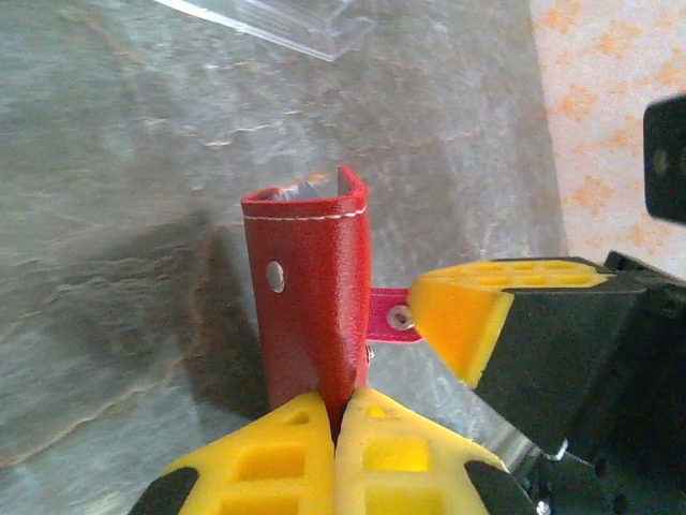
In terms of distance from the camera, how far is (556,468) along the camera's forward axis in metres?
0.368

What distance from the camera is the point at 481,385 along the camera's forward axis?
0.135 meters

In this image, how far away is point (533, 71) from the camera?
0.587m

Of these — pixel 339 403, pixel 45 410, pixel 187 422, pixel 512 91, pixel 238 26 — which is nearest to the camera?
pixel 339 403

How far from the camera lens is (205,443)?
145 mm

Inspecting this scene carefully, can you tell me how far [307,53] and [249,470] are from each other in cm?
19.9

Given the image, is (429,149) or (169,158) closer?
(169,158)

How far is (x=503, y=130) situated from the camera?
1.455ft

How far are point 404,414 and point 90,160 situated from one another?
117 millimetres

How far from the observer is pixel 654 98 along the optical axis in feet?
1.891

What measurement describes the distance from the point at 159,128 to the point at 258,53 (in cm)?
6.7

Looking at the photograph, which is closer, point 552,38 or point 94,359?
point 94,359

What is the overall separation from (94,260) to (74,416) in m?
0.044

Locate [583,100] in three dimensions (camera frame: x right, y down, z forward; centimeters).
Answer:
(37.2, -23.9, 63.2)

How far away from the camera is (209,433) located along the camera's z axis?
0.147 m

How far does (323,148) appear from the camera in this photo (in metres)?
0.213

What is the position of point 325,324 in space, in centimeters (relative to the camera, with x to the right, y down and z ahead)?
(-0.2, 1.3, 8.3)

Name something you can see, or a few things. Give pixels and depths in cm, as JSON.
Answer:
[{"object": "red cover", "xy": [306, 300], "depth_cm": 8.2}]
